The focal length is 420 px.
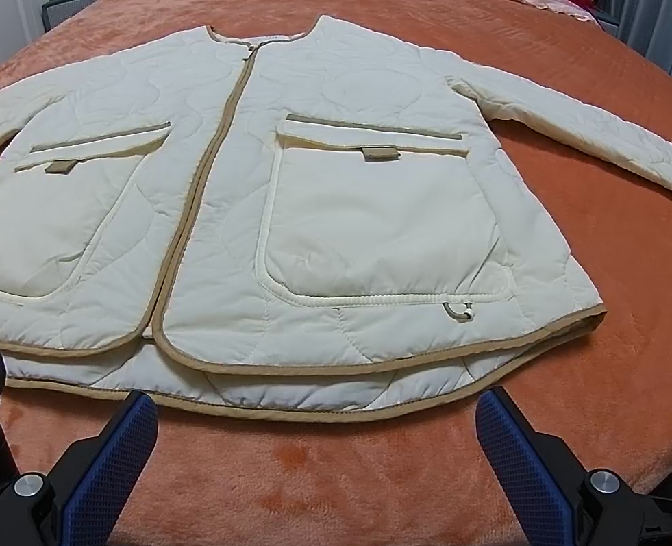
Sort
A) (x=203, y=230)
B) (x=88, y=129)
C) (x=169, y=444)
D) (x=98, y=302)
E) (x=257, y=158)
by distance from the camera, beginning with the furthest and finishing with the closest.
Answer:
(x=88, y=129) → (x=257, y=158) → (x=203, y=230) → (x=98, y=302) → (x=169, y=444)

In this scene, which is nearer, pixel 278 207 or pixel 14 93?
pixel 278 207

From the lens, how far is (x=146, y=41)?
61.9cm

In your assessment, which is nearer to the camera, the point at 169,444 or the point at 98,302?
the point at 169,444

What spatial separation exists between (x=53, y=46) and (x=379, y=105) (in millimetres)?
766

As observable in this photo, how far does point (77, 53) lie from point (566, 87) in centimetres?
86.3

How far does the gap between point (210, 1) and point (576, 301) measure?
1030 mm

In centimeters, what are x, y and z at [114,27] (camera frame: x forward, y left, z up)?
(72.3, 47.8, 54.3)

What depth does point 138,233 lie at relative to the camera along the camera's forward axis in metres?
0.256

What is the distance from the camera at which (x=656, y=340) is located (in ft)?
0.762

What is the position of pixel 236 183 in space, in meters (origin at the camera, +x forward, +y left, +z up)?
(0.295, 0.071, 0.065)

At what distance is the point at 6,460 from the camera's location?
2.97 inches

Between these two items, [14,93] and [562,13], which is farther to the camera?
[562,13]

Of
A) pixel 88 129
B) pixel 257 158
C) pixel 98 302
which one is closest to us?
pixel 98 302

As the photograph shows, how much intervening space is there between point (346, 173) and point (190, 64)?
32.7 cm

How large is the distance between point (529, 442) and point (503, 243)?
0.632 ft

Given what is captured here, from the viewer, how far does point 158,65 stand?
471 millimetres

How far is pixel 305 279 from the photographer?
22.5 cm

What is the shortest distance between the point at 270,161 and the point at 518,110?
0.262 meters

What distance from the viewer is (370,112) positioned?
37.7 cm

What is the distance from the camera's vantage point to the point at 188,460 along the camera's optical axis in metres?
0.183

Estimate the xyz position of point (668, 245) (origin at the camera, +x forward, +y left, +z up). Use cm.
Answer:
(30.5, -31.0, 2.7)

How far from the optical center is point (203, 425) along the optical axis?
7.62 inches
